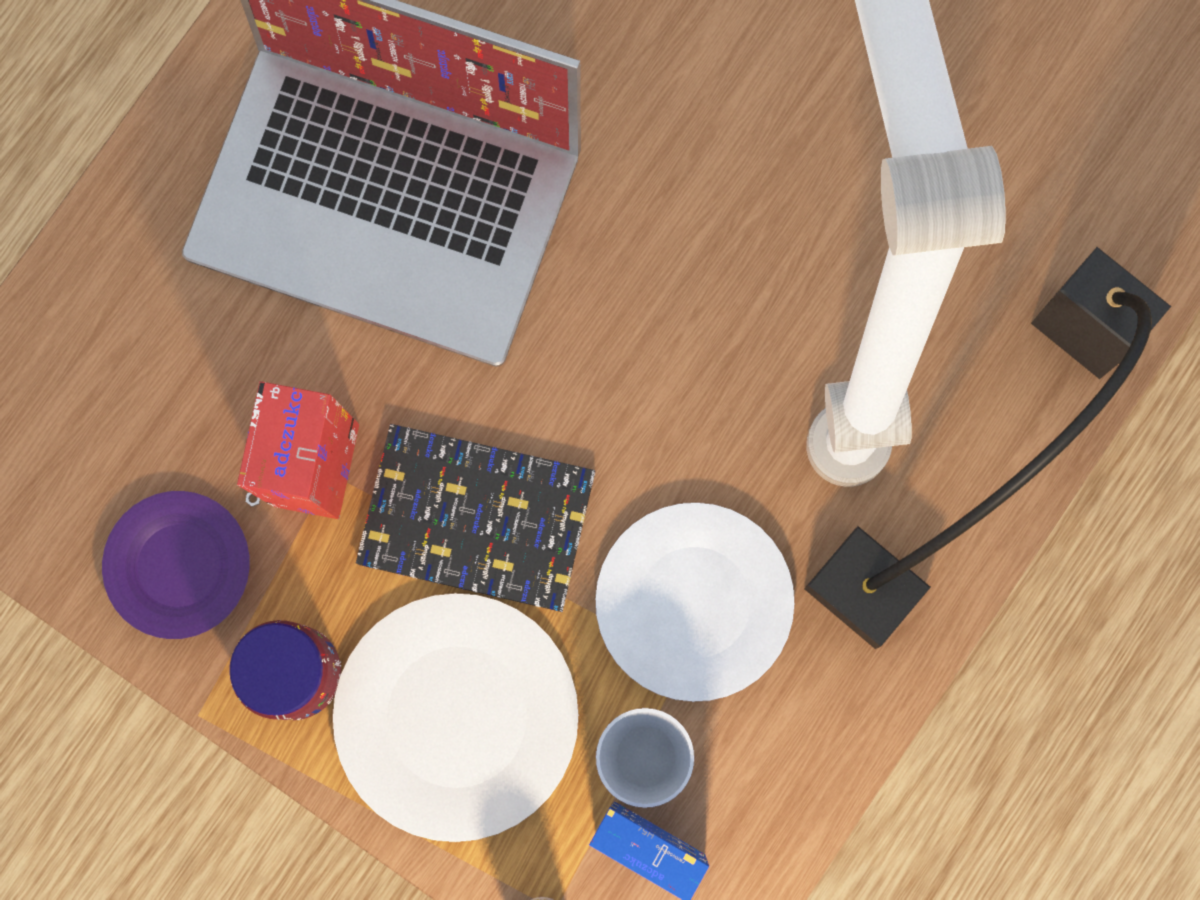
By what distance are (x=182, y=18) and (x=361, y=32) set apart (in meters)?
0.936

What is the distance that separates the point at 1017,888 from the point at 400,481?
105.8 cm

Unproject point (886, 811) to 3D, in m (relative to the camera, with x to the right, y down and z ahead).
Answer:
(0.358, 0.451, 2.558)

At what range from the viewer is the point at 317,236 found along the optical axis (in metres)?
1.984

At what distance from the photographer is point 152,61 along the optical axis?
272.5 centimetres

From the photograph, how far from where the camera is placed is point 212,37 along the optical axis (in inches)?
79.84

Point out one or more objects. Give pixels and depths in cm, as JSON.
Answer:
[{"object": "laptop", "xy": [393, 169], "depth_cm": 199.1}, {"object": "box", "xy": [298, 450], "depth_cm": 179.0}]

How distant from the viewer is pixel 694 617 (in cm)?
192.9

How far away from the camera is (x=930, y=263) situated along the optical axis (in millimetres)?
1292

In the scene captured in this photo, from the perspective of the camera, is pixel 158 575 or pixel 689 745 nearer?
pixel 689 745

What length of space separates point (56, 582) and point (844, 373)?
2.556 feet

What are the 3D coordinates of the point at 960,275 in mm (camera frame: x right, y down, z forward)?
(347, -168, 1971)

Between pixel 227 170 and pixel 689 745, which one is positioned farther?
pixel 227 170

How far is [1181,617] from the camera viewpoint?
2581 millimetres

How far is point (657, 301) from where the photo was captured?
197.7 centimetres

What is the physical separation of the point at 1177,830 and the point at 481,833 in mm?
1058

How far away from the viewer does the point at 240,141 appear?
2.000 metres

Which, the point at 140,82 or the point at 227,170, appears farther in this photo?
the point at 140,82
